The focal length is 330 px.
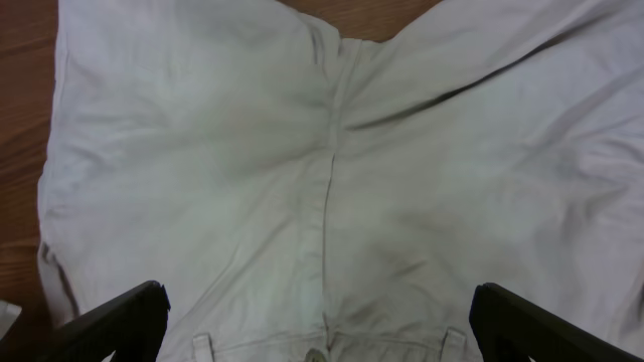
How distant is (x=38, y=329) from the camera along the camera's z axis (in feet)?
0.95

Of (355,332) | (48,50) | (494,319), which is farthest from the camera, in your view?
(48,50)

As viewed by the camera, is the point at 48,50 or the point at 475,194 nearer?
the point at 475,194

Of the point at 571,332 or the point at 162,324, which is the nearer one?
the point at 571,332

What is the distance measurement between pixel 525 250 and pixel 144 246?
0.33 m

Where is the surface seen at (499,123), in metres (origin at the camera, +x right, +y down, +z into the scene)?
(0.156, -0.049, 0.281)

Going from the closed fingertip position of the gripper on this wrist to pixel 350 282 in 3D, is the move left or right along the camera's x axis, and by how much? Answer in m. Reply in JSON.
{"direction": "right", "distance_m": 0.026}

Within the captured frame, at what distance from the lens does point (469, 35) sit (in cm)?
29.8

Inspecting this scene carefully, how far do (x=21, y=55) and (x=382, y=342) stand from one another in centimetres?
46.5

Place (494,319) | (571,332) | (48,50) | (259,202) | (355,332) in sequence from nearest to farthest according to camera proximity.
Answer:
(571,332)
(494,319)
(355,332)
(259,202)
(48,50)

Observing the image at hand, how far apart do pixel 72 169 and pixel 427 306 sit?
0.35 metres

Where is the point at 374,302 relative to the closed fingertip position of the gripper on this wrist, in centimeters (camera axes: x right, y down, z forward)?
(4.6, 6.5, 17.0)

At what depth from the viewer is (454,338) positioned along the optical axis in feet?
0.83

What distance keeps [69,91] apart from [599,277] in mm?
511

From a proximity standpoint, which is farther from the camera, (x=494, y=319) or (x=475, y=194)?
(x=475, y=194)

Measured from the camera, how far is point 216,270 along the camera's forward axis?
284 millimetres

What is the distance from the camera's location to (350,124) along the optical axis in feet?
0.97

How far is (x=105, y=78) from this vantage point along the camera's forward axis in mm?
333

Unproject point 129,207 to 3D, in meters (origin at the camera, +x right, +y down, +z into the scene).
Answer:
(-0.177, 0.026, 0.303)

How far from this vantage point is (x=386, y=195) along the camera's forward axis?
0.920ft

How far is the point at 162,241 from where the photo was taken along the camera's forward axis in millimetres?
294

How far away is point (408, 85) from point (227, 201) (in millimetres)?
194

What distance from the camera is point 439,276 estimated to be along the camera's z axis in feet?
0.86

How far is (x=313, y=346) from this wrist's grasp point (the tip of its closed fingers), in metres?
0.20

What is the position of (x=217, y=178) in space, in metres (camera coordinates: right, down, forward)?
(-0.093, -0.001, 0.300)

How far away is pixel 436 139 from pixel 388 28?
11.7cm

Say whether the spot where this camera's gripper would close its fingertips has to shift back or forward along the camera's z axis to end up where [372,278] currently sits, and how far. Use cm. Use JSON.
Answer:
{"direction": "forward", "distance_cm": 17.4}
